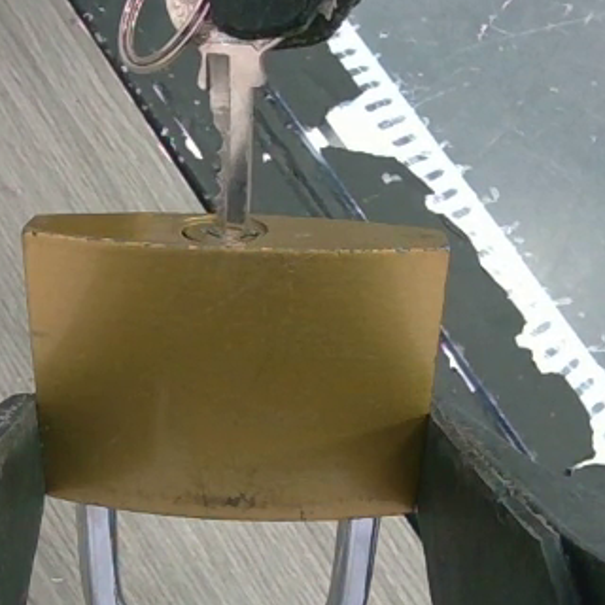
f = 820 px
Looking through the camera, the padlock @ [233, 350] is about five inches away.
